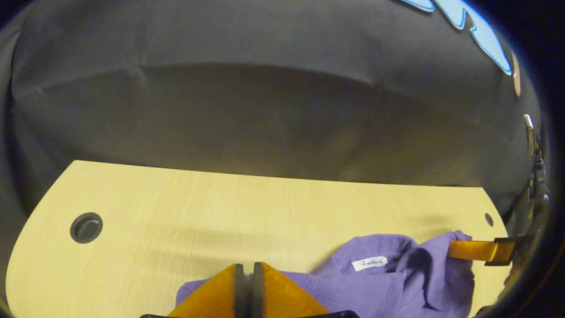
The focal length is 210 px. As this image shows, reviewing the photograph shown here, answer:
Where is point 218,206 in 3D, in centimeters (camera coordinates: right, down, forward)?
(-8.2, 7.1, 24.8)

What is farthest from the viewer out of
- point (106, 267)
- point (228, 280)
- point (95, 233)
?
point (95, 233)

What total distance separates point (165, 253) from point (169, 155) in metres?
0.20

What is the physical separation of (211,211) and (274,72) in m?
0.22

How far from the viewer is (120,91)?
231 millimetres

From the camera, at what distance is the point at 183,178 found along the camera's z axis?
11.00 inches

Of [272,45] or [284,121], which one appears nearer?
[272,45]

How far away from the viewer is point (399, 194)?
353 millimetres

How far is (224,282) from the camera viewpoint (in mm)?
96

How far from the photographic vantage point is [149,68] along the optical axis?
8.66 inches

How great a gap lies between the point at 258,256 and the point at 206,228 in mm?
73

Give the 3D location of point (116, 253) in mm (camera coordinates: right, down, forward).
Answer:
(-181, 119, 146)

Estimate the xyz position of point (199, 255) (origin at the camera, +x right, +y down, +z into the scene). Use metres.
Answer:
(-0.085, 0.118, 0.182)

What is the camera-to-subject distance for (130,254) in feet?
0.50

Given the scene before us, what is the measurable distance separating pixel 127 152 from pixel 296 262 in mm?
350

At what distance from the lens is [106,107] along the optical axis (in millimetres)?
242

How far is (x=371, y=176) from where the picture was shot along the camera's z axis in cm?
35.7

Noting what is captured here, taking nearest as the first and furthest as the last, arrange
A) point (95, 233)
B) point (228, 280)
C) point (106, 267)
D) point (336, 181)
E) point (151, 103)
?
point (228, 280) < point (106, 267) < point (95, 233) < point (151, 103) < point (336, 181)

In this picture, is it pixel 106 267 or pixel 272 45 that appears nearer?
pixel 106 267

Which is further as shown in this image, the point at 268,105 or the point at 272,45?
the point at 268,105

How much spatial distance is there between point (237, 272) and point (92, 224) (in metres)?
0.22

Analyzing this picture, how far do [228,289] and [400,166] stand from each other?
36.4 cm

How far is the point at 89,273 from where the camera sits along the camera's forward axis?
4.28 inches
